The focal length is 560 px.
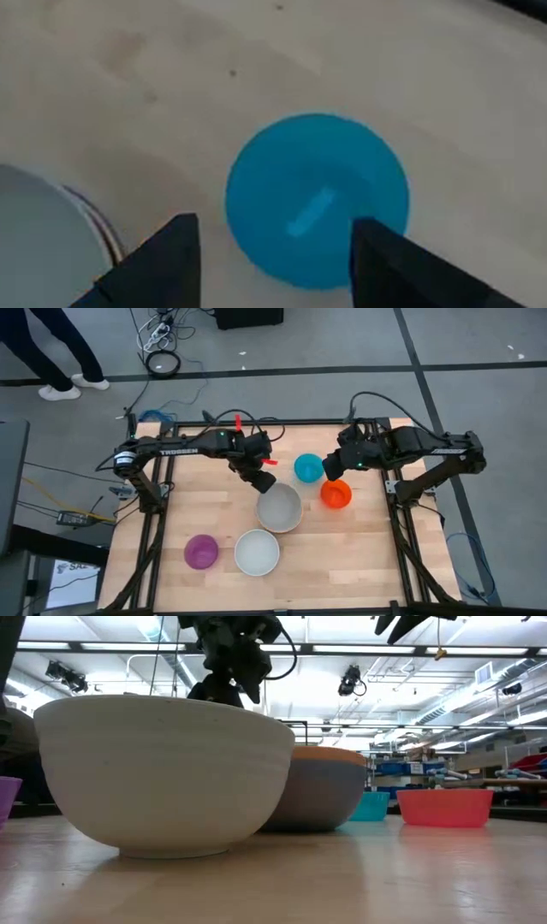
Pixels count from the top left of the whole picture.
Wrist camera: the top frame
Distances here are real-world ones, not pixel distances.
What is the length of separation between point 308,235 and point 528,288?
148mm

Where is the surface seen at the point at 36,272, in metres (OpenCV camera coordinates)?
(-0.172, 0.087, 0.393)

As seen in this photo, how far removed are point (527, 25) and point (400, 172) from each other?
17.7cm

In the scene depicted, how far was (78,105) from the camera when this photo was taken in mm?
465

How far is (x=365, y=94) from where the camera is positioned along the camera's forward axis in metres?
0.45

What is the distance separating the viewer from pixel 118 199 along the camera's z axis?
0.43 metres

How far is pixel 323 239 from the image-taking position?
1.350 ft

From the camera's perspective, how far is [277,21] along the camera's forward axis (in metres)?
0.48

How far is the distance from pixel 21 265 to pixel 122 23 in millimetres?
227

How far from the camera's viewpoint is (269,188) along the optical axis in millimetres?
420

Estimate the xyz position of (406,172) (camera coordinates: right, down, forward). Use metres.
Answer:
(0.095, 0.013, 0.425)

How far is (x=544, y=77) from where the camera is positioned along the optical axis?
1.461 ft

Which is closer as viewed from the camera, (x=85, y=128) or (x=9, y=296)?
(x=9, y=296)

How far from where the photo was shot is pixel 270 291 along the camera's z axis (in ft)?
1.31

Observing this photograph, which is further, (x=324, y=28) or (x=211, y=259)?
(x=324, y=28)

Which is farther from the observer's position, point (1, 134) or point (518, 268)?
point (1, 134)

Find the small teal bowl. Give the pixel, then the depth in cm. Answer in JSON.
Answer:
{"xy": [317, 199], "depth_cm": 42.1}

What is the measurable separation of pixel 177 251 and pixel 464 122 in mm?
385
